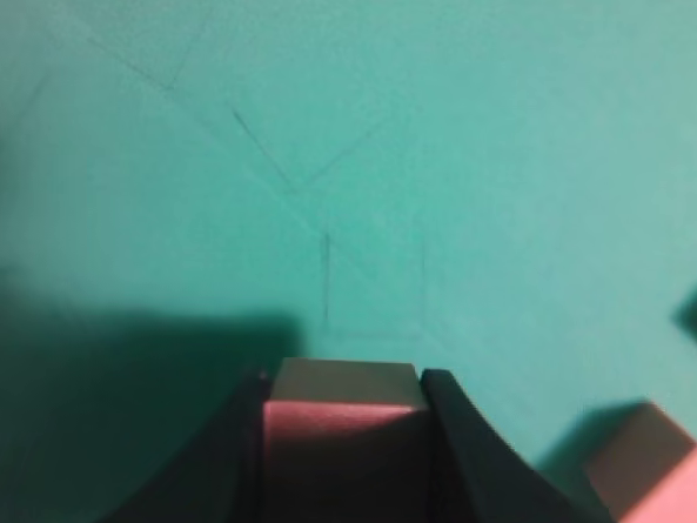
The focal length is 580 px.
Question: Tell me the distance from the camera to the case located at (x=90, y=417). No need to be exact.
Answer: Case not found

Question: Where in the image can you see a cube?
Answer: (x=346, y=434)

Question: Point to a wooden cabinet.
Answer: Not visible

